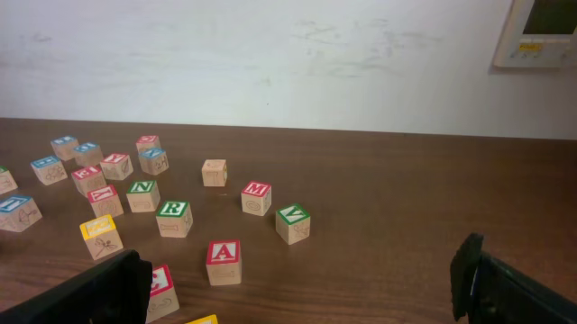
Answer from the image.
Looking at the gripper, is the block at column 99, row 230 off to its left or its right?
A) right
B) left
B)

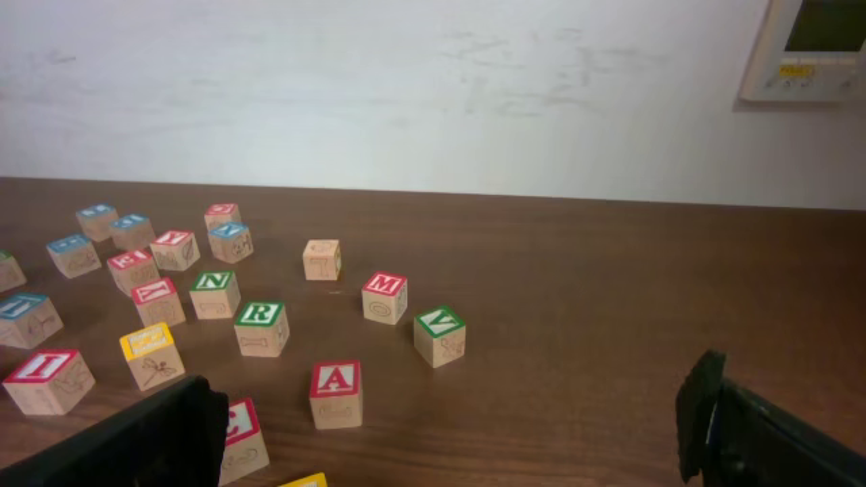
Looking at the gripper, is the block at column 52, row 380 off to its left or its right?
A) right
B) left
B)

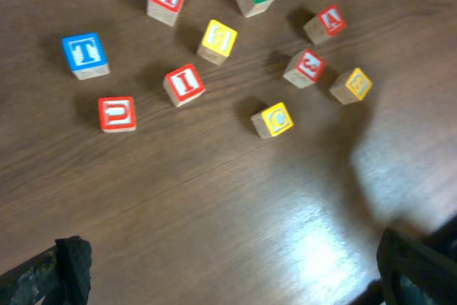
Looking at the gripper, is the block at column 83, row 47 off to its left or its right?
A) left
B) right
A)

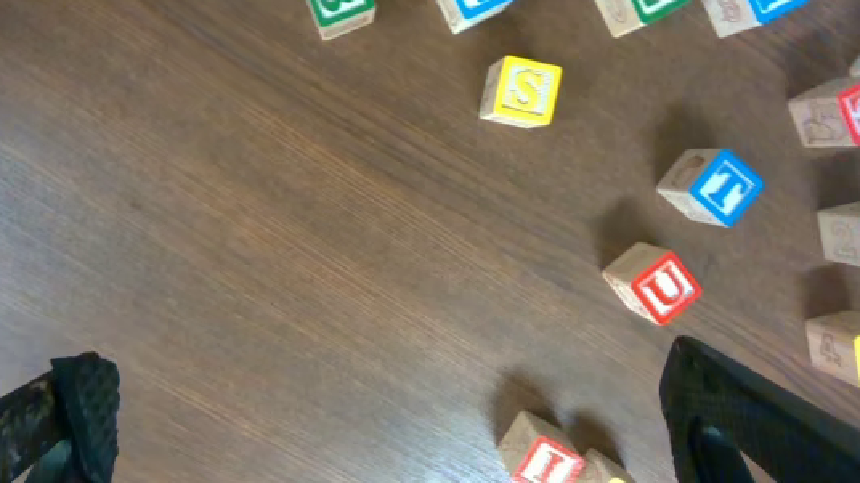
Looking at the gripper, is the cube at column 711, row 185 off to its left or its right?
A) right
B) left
A)

